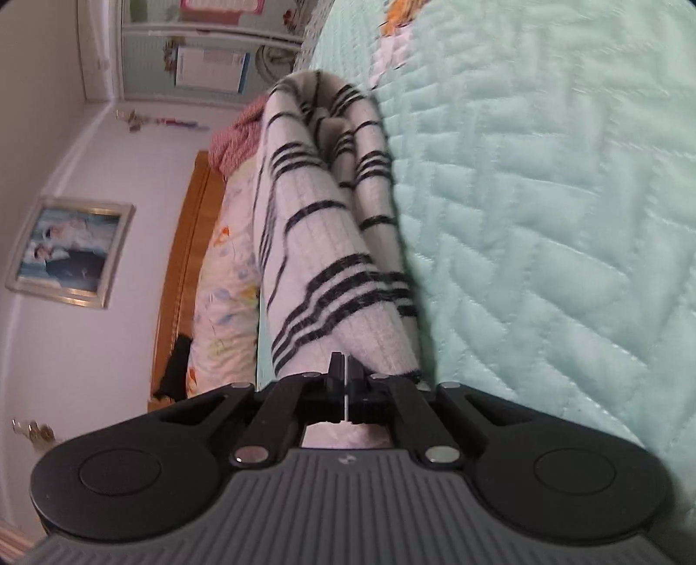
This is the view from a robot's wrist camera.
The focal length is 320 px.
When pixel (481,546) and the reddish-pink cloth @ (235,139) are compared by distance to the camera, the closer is pixel (481,546).
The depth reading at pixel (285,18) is 169.8 centimeters.
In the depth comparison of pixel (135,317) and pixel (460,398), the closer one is pixel (460,398).
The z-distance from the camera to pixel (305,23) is 176.0 centimeters.
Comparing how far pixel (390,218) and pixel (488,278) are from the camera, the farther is pixel (390,218).
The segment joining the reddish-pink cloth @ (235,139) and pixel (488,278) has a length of 156.7 centimeters.
